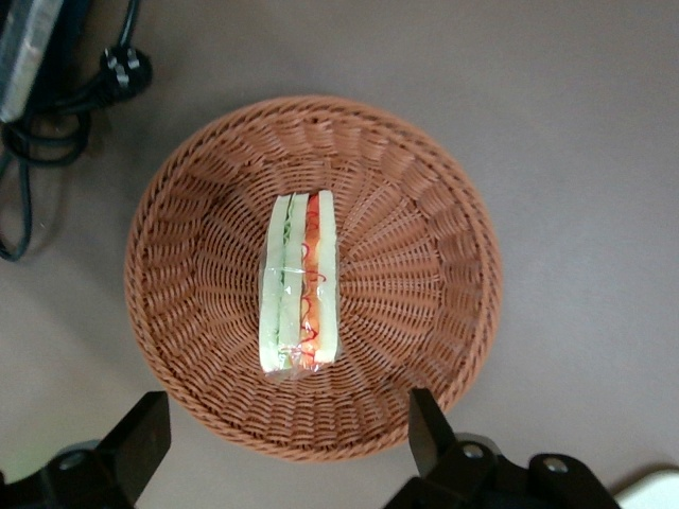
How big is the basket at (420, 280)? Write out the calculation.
Real size ≈ 28.9 cm
Opposite edges: (125, 278), (500, 278)
Apparent size = 500 - 125 = 375 px
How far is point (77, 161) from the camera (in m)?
0.363
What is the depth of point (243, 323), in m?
0.358
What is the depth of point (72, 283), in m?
0.387
